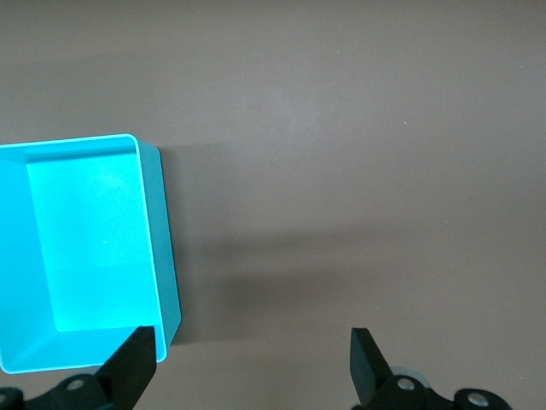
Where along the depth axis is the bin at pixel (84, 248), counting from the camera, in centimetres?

~55.3 centimeters

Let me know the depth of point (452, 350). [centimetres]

~56.6 centimeters

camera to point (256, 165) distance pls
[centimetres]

~53.0 centimeters

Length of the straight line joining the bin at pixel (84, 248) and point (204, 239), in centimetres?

~20.4 centimeters

